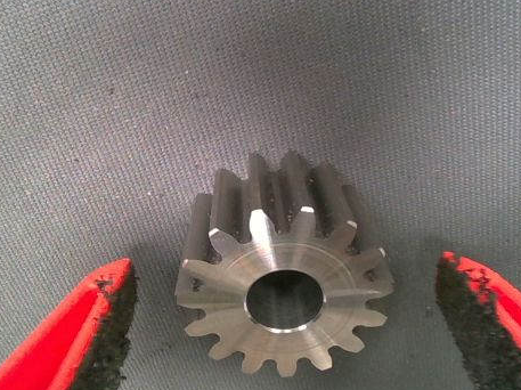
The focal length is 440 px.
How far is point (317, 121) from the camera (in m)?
0.094
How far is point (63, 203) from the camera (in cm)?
10.0
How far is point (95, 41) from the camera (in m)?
0.085
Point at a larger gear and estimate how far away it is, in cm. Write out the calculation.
Location: (267, 300)
Opposite edges: (185, 243), (391, 290)
Size in the image = √((391 − 185)² + (290 − 243)²) = 211 px
Physical size ≈ 4.1 cm
Distance from the camera = focal length × physical size / size in the image = 440 × 4.1 / 211 = 8.5 cm
